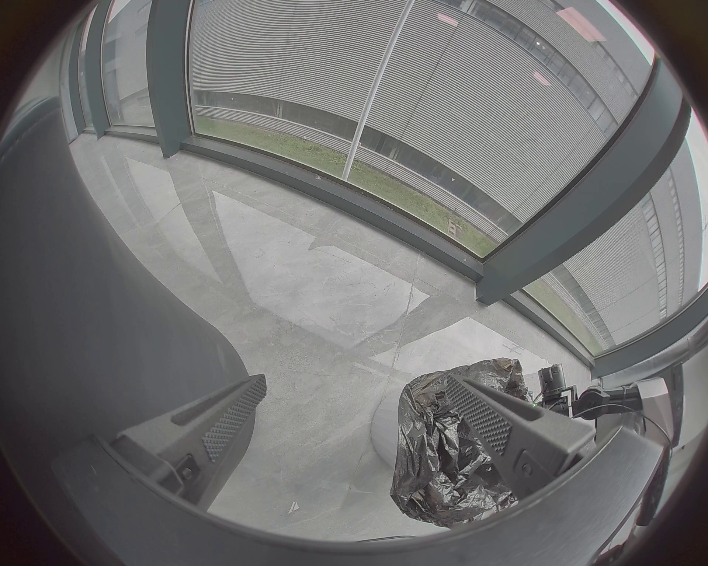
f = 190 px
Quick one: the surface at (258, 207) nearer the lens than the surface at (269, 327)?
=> no
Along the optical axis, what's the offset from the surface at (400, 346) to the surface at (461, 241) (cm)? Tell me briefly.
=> 18.8 centimeters, approximately.
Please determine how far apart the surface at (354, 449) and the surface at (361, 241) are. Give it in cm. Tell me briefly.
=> Around 54.8 centimeters.
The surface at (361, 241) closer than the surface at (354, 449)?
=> no
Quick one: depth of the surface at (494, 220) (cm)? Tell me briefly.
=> Close to 53.1 centimeters.
